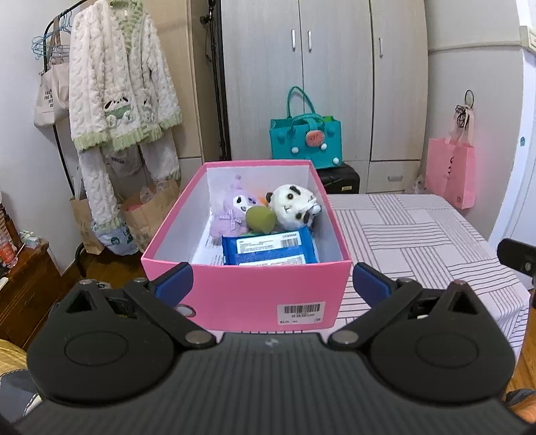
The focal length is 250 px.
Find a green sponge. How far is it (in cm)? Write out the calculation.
Position in the image: (259, 218)
Edges: (245, 217), (275, 221)
Apparent size = sqrt((275 - 245)^2 + (221 - 217)^2) = 30 px
Real size ≈ 4.5 cm
Distance from the camera = focal length * real size / apparent size = 250 * 4.5 / 30 = 37.5 cm
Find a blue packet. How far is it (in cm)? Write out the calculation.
Position in the image: (291, 248)
Edges: (223, 254), (312, 244)
Apparent size = sqrt((312 - 223)^2 + (254 - 244)^2) = 90 px
Real size ≈ 12.7 cm
Distance from the camera = focal length * real size / apparent size = 250 * 12.7 / 90 = 35.3 cm
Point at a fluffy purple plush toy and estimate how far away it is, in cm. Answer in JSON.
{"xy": [229, 219], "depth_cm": 39.1}
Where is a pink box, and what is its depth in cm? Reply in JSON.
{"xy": [229, 298], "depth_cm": 23.4}
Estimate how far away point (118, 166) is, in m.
1.218
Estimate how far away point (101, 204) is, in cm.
79.1
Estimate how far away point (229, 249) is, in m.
0.347
